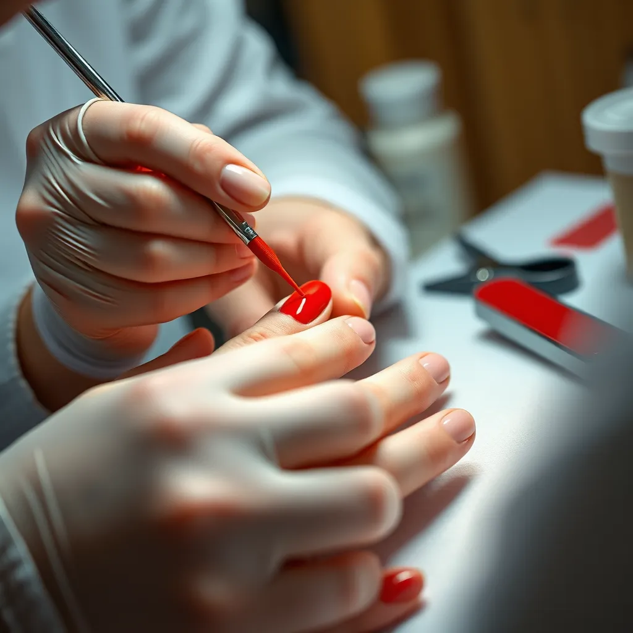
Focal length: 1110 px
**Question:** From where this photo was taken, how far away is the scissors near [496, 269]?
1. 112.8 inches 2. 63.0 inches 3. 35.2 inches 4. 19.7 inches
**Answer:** 4

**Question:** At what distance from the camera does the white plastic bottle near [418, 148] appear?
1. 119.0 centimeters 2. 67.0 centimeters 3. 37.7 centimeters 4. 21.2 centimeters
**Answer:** 2

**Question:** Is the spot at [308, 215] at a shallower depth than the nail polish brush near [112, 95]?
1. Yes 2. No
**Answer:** 2

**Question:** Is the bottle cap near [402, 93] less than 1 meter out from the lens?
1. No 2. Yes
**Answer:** 2

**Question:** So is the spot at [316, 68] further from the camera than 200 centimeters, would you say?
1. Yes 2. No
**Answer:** 2

